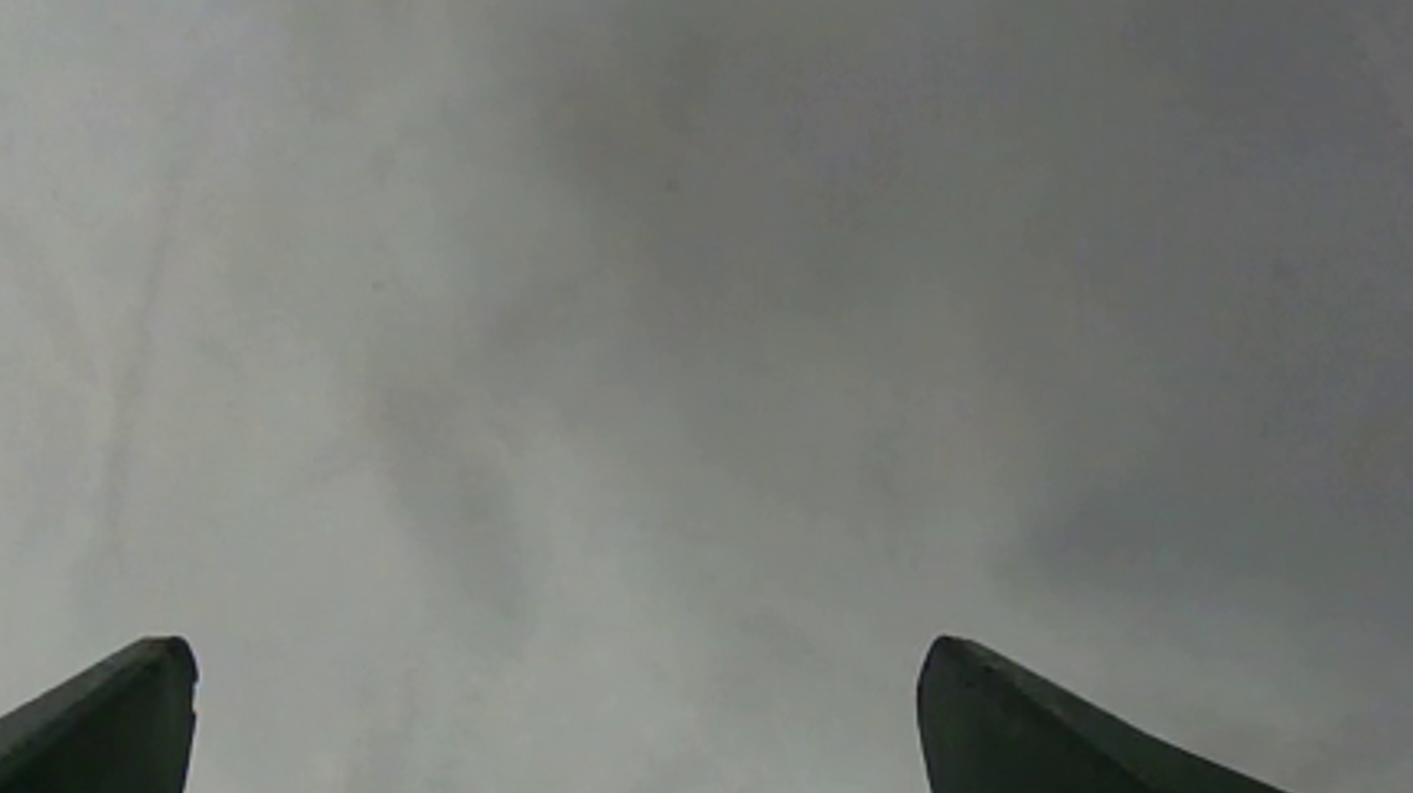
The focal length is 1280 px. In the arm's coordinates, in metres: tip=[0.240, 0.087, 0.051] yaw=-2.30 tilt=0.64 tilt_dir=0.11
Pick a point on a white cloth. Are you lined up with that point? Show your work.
White cloth: pixel (566, 233)
Spot straight below the gripper: (696, 531)
Offset right in the image ≈ -0.018 m
Offset up in the image ≈ 0.041 m
Image right, in the arm's axes = (cos(yaw), sin(yaw)) = (cos(-2.30), sin(-2.30)) = (-0.666, -0.746)
Image up, in the arm's axes = (-sin(yaw), cos(yaw)) = (0.746, -0.666)
Move = offset right × image right + offset up × image up = -0.018 × (-0.666, -0.746) + 0.041 × (0.746, -0.666) = (0.043, -0.014) m
Target = tip + move = (0.240, 0.087) + (0.043, -0.014) = (0.283, 0.073) m
Distance to move = √(0.043² + (-0.014)²) = 0.045 m
Lined up (within 0.02 m)? 0.045 ≥ 0.02, so no
